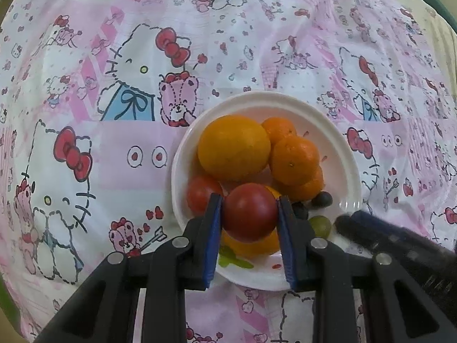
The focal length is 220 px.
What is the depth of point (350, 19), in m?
0.35
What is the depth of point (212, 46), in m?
0.23
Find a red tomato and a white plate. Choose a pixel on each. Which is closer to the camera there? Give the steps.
Red tomato: pixel (202, 195), depth ≈ 16.2 cm
White plate: pixel (348, 164), depth ≈ 23.3 cm
Compare the depths: 16.2 < 23.3
Answer: red tomato
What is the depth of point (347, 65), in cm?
31.3
